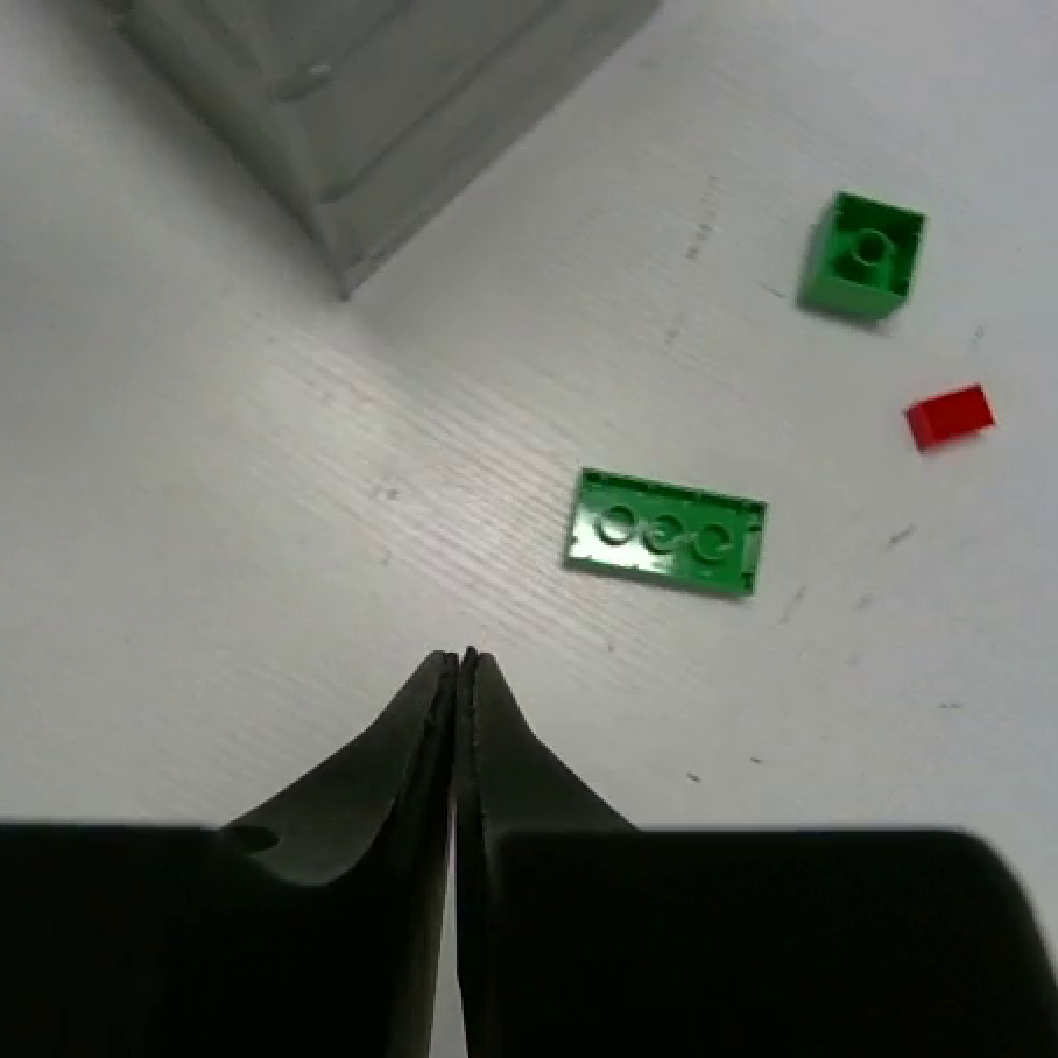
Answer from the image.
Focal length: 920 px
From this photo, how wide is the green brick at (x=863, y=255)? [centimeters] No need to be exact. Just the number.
3

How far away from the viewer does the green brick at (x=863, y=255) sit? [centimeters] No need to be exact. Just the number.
32

